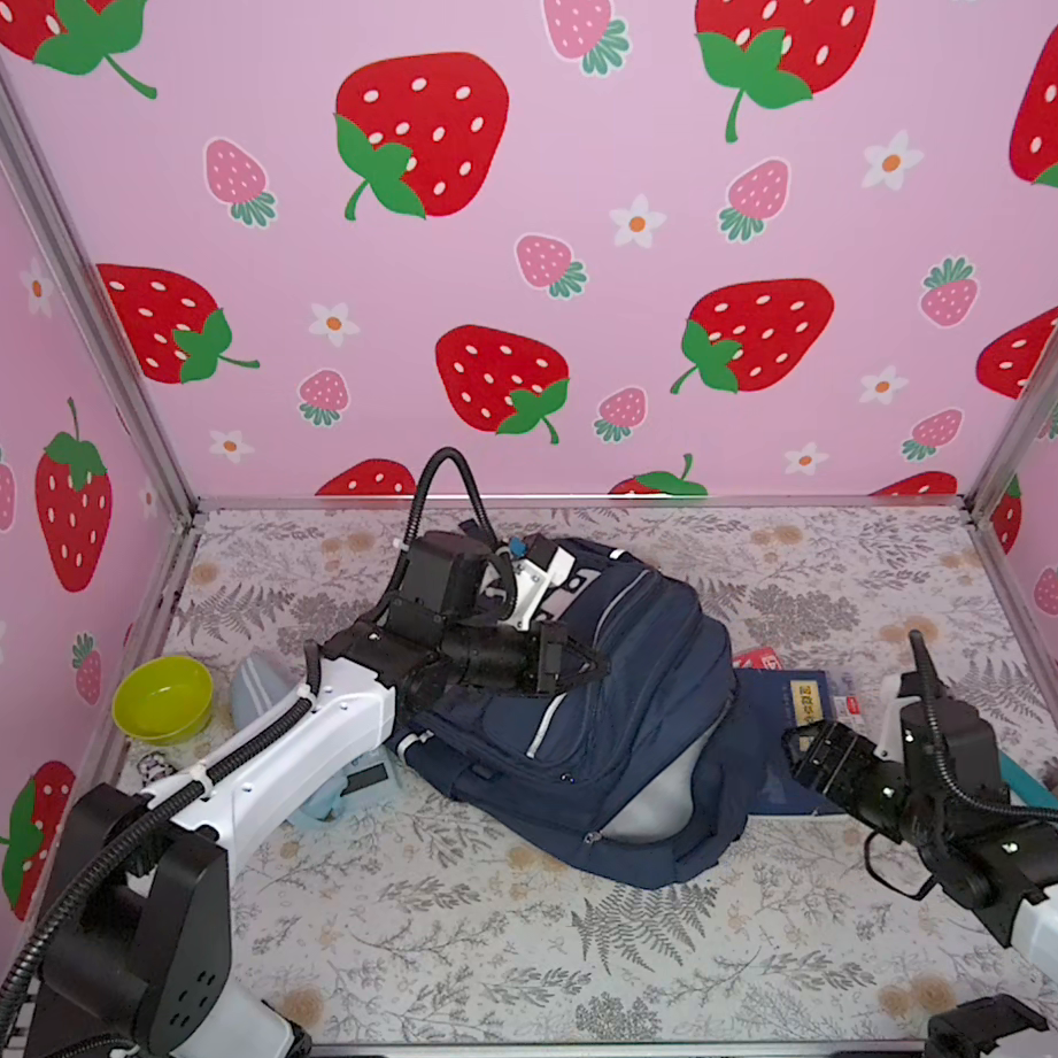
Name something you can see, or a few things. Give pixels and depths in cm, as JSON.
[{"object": "green lid clear jar", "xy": [163, 708], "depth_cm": 100.9}]
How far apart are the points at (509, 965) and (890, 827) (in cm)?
39.2
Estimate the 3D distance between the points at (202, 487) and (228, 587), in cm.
20.1
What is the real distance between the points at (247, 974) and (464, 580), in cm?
47.4
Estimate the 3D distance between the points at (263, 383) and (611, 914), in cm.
79.8
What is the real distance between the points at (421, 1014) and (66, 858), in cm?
46.1
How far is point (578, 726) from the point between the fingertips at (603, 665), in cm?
6.2
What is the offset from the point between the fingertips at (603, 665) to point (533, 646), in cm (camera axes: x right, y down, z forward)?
-6.6, -2.5, -8.0
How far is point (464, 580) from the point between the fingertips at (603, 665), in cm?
19.1
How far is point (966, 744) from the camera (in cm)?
62.3
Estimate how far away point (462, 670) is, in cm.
71.3
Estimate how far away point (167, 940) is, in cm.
43.7
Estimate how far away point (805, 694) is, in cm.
100.9
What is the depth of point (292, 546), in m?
1.195
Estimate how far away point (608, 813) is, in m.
0.807
